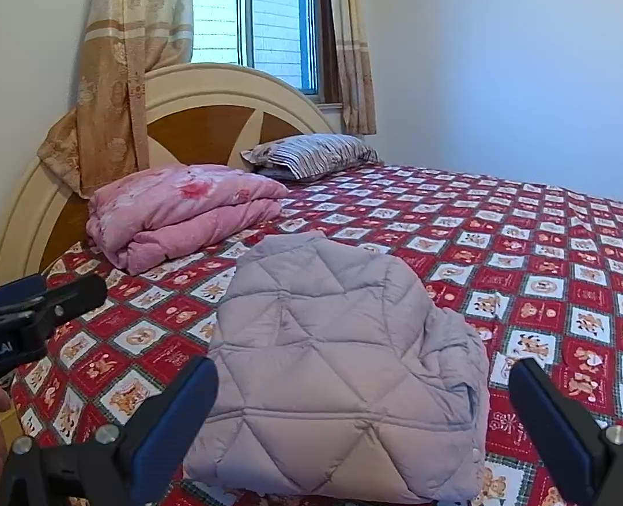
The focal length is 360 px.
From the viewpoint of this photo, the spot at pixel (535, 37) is 189.8 centimetres away.
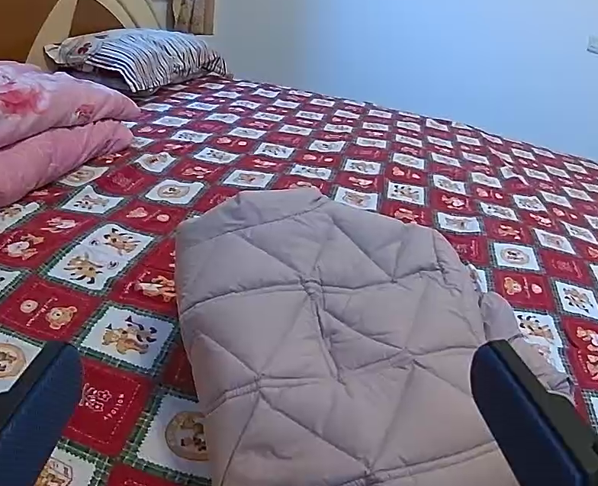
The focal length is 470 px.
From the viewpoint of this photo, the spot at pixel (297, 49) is 276.8 centimetres away.
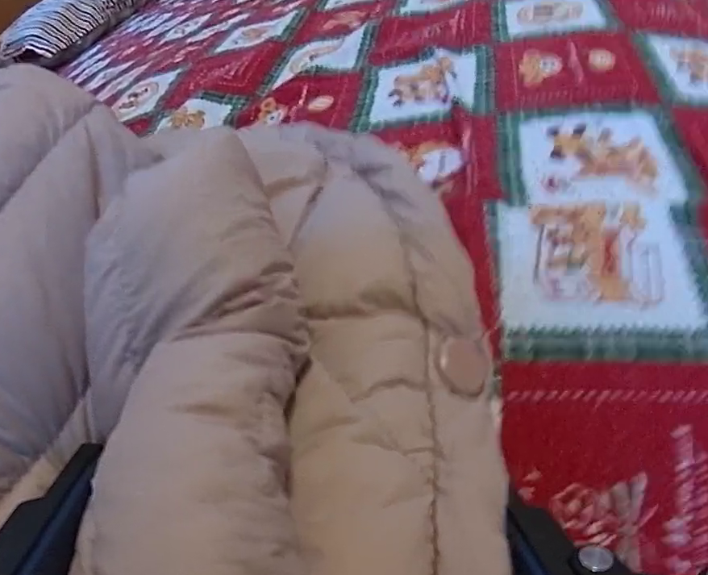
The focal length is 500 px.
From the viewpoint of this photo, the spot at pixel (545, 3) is 33.6 centimetres away.
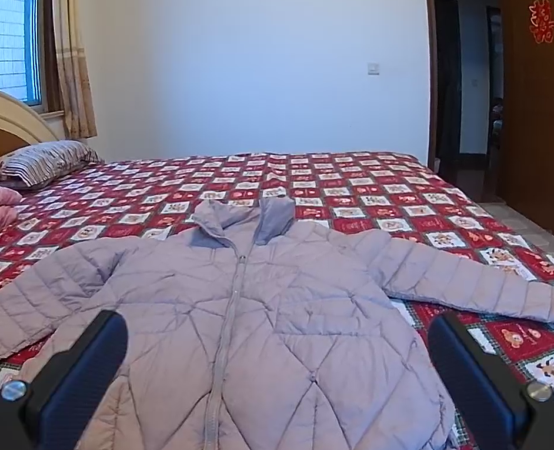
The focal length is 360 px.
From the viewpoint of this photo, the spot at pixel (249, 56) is 216.6 centimetres away.
